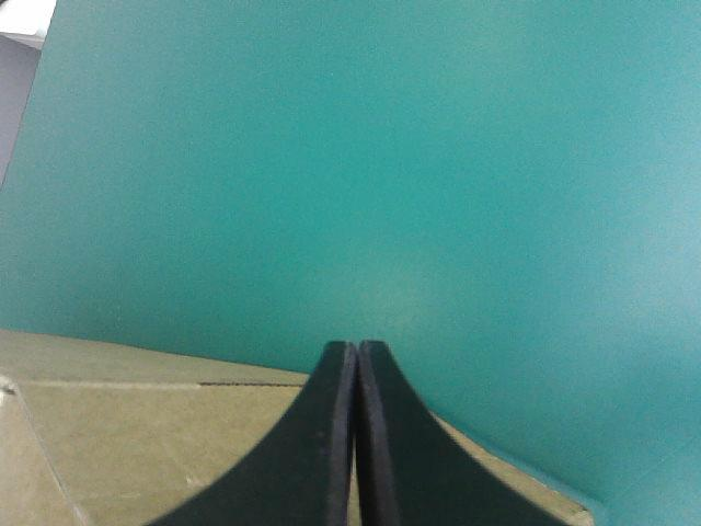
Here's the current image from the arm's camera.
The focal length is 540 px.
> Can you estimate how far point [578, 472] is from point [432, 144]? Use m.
About 0.167 meters
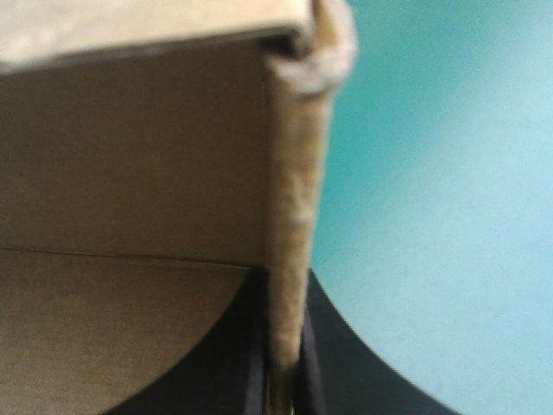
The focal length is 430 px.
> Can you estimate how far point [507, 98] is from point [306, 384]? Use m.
About 0.268 meters
